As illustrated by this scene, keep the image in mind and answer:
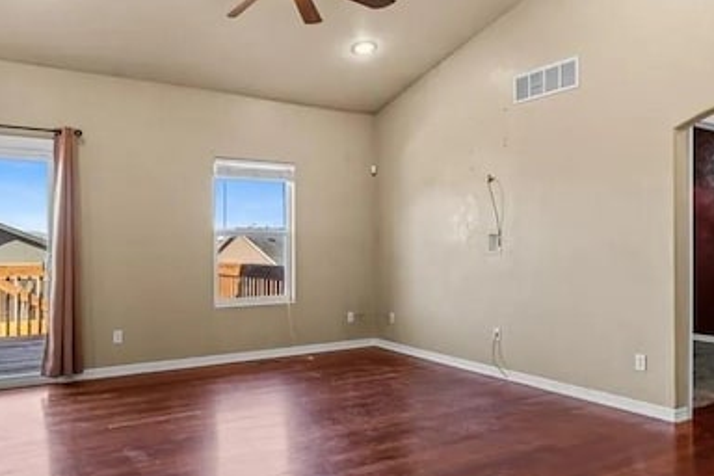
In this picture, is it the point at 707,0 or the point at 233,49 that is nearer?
the point at 707,0

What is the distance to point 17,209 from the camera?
543cm

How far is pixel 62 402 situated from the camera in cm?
481

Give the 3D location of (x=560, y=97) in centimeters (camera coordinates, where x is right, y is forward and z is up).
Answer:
(165, 499, 115)

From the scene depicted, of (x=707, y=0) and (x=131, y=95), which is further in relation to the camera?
(x=131, y=95)

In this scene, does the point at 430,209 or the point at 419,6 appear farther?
the point at 430,209

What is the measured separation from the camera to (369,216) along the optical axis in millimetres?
7357

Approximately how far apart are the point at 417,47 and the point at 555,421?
11.7 ft

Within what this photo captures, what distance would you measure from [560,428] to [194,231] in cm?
382

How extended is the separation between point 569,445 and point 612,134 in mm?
2280

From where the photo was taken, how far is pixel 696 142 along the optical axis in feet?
18.9

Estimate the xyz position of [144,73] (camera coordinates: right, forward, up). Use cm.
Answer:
(-201, 574, 156)

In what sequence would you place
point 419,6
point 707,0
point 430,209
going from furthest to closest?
point 430,209 → point 419,6 → point 707,0

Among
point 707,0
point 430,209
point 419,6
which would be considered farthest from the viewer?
point 430,209

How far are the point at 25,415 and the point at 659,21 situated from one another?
5.32 metres

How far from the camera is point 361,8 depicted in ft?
16.7

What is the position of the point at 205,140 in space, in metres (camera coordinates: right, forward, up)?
(-1.54, 6.20, 1.00)

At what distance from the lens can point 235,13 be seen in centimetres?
399

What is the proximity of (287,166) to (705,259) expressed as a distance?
430 cm

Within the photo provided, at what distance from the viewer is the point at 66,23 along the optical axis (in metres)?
4.79

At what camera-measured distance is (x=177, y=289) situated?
605 cm

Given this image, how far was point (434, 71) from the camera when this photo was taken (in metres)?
6.34

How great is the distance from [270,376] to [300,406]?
108cm
